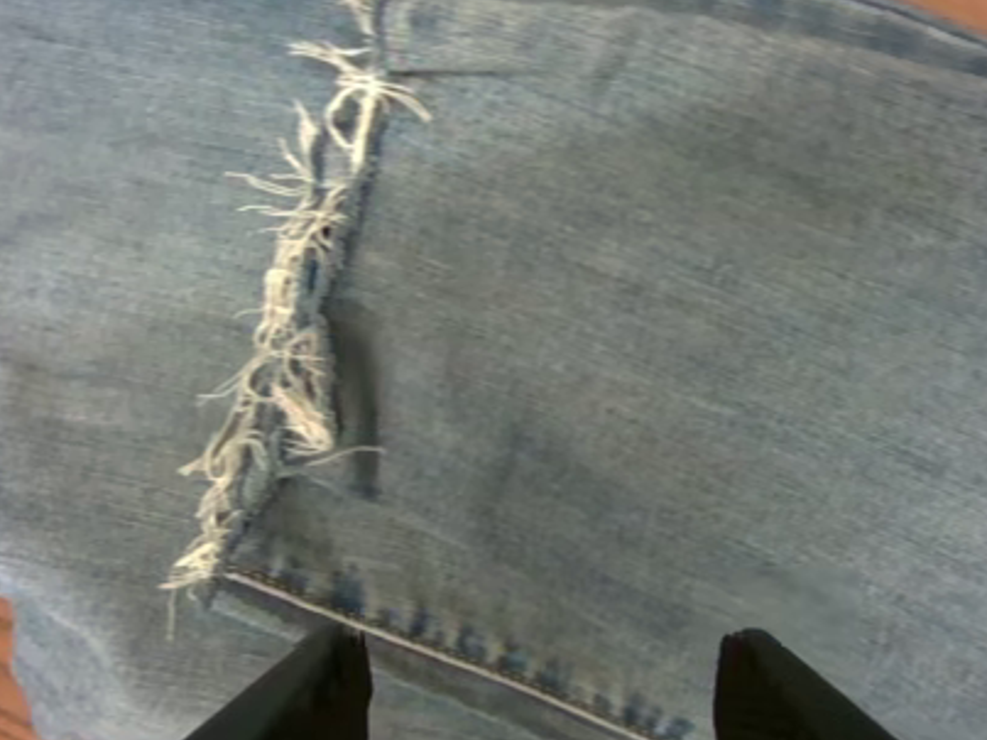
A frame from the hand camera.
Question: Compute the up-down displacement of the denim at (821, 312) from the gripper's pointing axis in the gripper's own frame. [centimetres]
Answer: 0.4 cm up

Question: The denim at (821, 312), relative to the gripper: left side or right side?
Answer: right

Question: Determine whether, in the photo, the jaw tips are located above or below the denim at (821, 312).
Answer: below

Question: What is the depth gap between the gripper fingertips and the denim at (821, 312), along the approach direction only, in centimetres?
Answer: 11.5 cm

